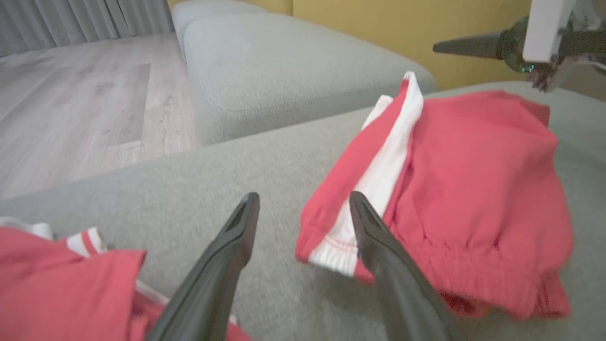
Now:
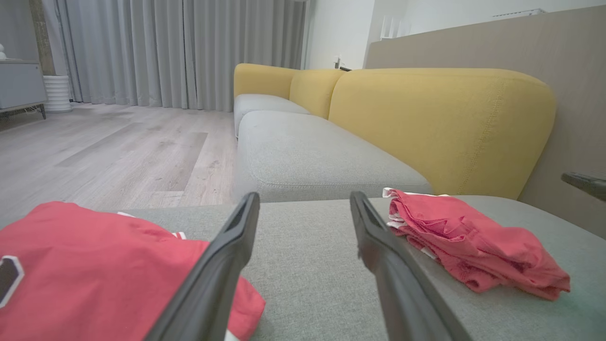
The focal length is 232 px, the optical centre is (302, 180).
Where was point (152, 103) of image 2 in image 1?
[73, 40]
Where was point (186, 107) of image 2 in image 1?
[116, 36]
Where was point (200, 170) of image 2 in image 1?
[154, 111]
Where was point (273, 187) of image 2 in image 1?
[243, 115]
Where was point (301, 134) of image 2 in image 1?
[265, 37]
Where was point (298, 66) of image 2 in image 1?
out of view
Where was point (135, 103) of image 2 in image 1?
[53, 44]
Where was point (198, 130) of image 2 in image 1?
[138, 63]
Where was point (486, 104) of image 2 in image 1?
out of view
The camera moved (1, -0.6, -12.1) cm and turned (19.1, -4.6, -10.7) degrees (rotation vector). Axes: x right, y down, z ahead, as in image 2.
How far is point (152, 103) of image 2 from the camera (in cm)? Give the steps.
Match in image 1: (73, 40)
Lens distortion: too large to triangulate
Estimated depth ≈ 307.6 cm
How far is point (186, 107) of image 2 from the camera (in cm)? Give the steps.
Match in image 1: (116, 36)
Lens distortion: too large to triangulate
Estimated depth ≈ 322.2 cm
